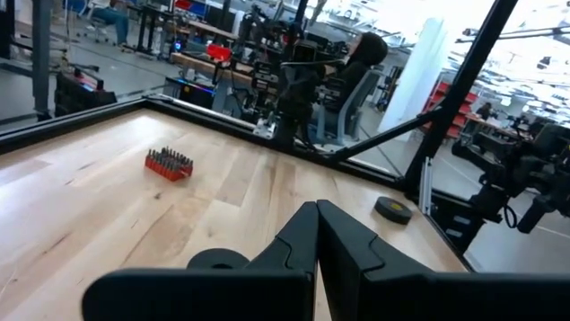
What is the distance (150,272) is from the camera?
0.04 meters

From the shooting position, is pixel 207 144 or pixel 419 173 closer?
pixel 207 144

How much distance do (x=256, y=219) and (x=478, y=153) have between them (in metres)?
0.71

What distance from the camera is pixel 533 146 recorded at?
2.295 feet

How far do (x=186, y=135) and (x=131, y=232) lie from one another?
1.196ft

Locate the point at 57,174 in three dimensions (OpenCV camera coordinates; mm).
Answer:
(-304, 19, 387)

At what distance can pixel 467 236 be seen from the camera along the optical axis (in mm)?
826

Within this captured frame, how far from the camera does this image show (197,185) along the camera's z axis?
18.63 inches

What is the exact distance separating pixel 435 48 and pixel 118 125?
484.0 cm

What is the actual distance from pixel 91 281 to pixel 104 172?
210 mm

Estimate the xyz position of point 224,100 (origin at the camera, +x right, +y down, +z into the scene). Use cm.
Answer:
(-49.2, -49.1, 238.1)

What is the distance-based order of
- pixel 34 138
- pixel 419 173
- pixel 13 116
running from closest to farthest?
pixel 34 138, pixel 419 173, pixel 13 116

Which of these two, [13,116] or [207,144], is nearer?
[207,144]

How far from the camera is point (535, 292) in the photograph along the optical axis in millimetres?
34

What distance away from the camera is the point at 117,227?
1.091 ft

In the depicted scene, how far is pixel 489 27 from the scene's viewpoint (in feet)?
2.14

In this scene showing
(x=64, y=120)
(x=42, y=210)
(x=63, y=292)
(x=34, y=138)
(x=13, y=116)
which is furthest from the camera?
(x=13, y=116)

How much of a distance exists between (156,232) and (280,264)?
0.33 meters

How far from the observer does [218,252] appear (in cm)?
29.6

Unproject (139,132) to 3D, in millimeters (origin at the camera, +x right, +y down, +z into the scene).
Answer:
(-298, -57, 595)

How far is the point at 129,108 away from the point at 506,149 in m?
0.96

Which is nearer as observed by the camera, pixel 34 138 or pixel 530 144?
pixel 34 138

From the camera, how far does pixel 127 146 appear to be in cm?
52.4
